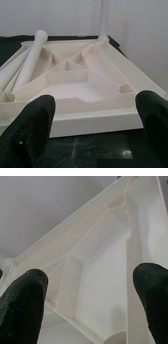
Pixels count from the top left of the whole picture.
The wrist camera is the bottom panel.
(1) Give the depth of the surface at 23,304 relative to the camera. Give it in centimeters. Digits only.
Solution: 7.0
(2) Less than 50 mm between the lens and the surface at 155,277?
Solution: No
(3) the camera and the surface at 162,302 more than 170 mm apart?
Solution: No
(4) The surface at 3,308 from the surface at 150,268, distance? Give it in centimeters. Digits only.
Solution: 6.3
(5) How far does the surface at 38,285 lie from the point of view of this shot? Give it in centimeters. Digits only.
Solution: 8.7
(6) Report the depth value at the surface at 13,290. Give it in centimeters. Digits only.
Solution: 7.4
